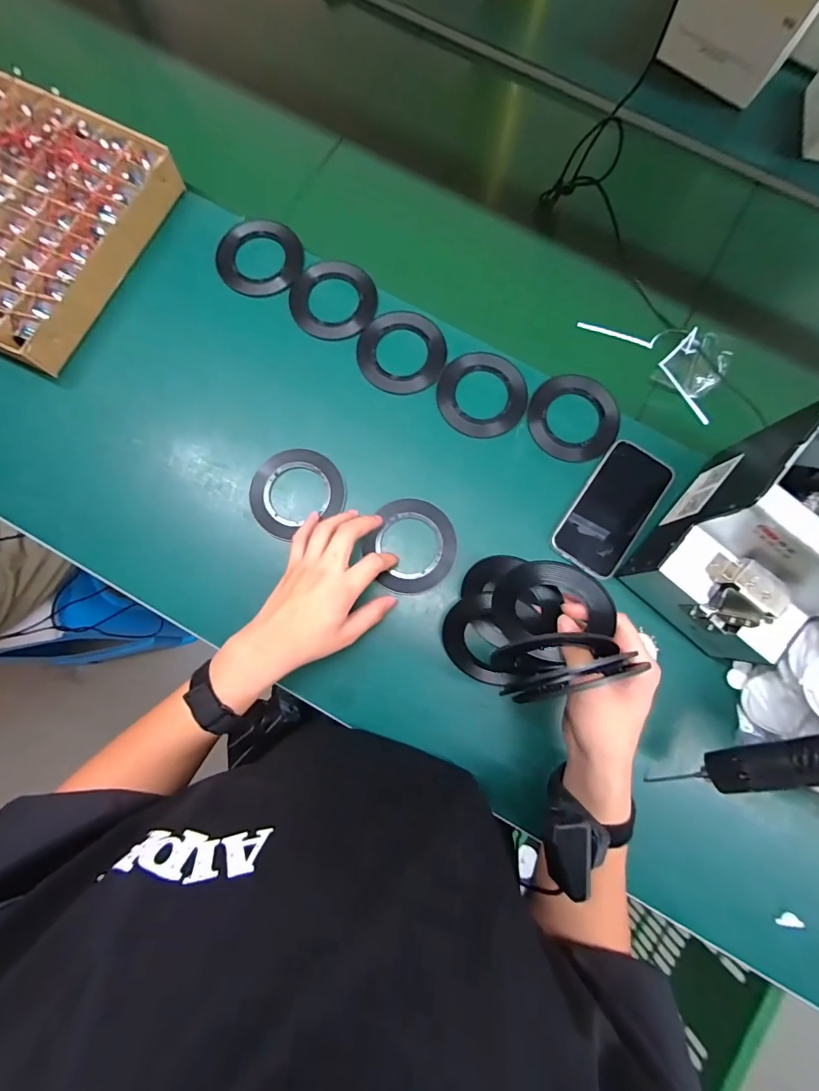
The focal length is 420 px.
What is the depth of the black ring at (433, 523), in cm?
44.9
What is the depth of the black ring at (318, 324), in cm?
49.0
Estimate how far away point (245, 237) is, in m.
0.493
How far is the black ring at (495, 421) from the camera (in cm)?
48.0
